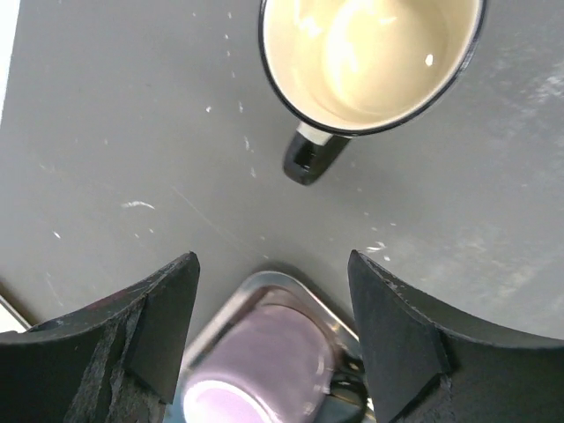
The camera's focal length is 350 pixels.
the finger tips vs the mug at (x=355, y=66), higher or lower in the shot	Lower.
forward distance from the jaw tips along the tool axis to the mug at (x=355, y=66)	5.2 in.
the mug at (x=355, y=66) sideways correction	Right by 2.0 in.
